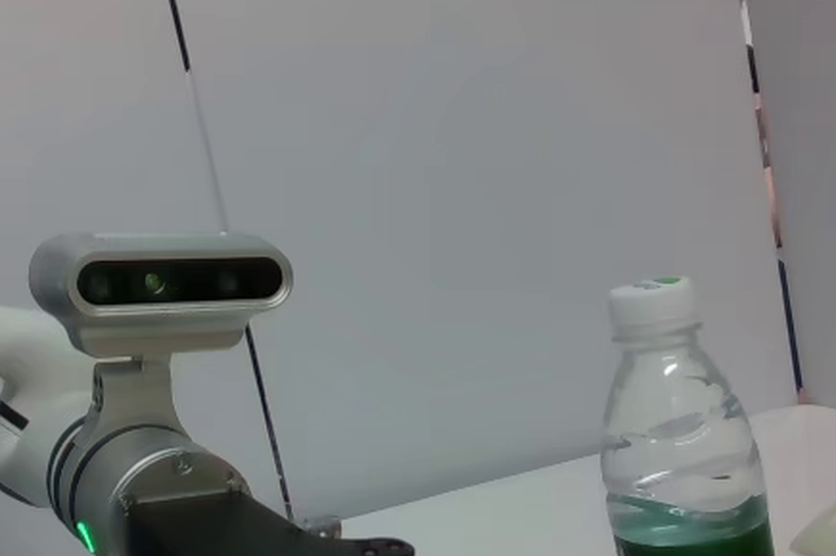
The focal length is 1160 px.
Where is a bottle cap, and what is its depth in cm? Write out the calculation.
Pixel: (654, 305)
Opposite edges: (610, 314), (695, 300)
Size in pixels = √((695 − 610)² + (314 − 300)²) = 86 px
Real size ≈ 3.1 cm
Depth = focal length × real size / size in pixels = 1160 × 3.1 / 86 = 41.8 cm
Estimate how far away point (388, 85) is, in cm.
84.2
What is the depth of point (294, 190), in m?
0.846
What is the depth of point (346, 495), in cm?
88.5
